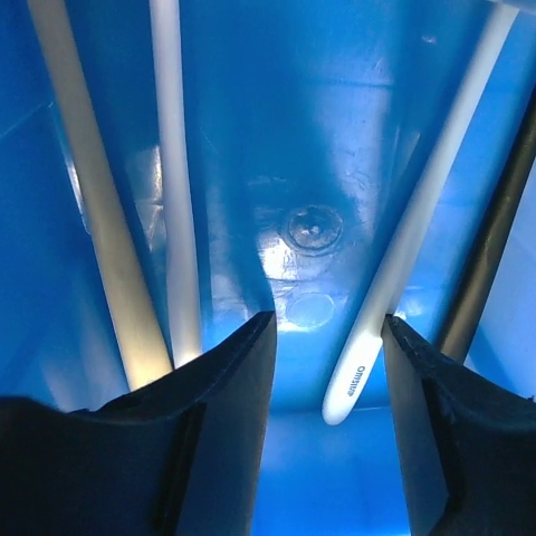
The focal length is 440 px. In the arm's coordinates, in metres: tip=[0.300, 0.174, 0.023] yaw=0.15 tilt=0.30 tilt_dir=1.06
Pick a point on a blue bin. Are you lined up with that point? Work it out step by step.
Blue bin: at (317, 101)
Spot straight below the gripper: (326, 313)
Gap right in the picture ≈ -0.002 m
Gap up in the picture ≈ 0.072 m
Picture right, in the arm's axes = (cos(yaw), sin(yaw)) = (cos(0.15), sin(0.15)) = (0.989, 0.149)
Picture up, in the arm's axes = (-sin(yaw), cos(yaw)) = (-0.149, 0.989)
Move = gap right × picture right + gap up × picture up = -0.002 × (0.989, 0.149) + 0.072 × (-0.149, 0.989) = (-0.013, 0.071) m
Goal = tip + move = (0.300, 0.174) + (-0.013, 0.071) = (0.287, 0.245) m
Distance to move = √((-0.013)² + 0.071²) = 0.072 m
Lined up (within 0.02 m)? 0.072 ≥ 0.02, so no
